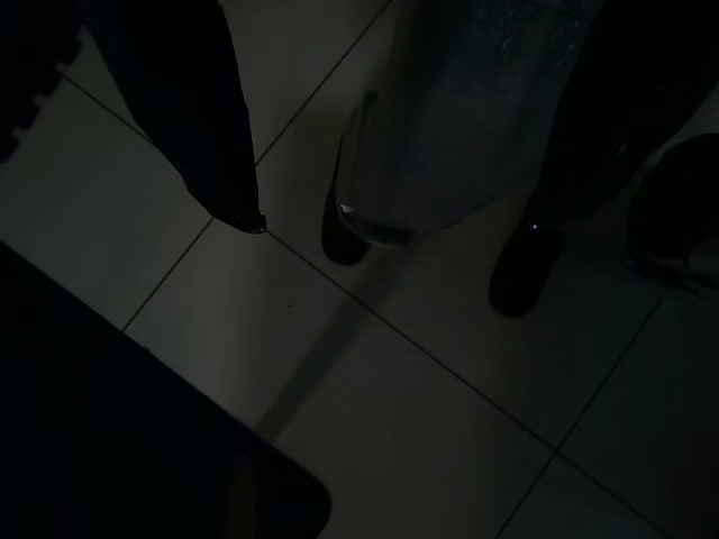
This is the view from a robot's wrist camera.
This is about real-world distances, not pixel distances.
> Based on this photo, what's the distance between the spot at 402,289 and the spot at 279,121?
0.291 m.
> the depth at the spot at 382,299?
0.616 m.
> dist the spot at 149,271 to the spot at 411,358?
0.378 m.
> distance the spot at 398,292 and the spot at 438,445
0.215 m.
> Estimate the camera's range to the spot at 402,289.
0.618 m.
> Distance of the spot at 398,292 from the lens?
0.617 m.
